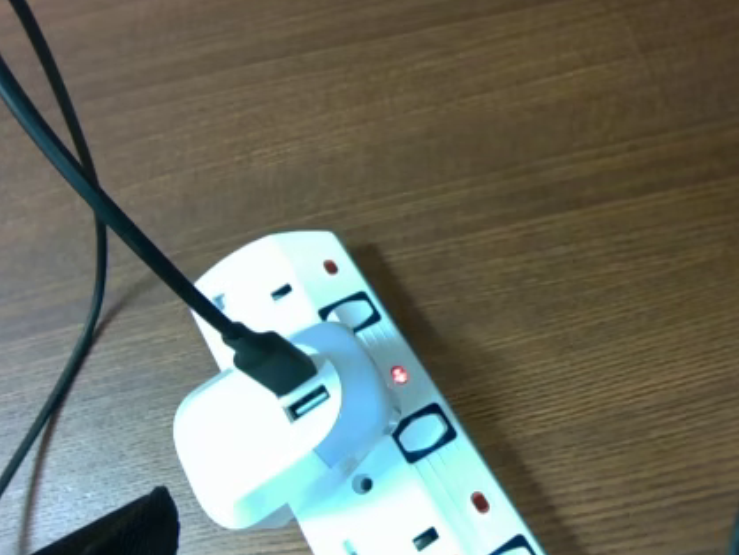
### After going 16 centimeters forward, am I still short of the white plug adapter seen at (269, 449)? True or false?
False

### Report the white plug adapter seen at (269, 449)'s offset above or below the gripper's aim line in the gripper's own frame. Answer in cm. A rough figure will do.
Down 4 centimeters

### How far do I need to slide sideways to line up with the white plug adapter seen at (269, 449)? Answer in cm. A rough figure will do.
Left 6 centimeters

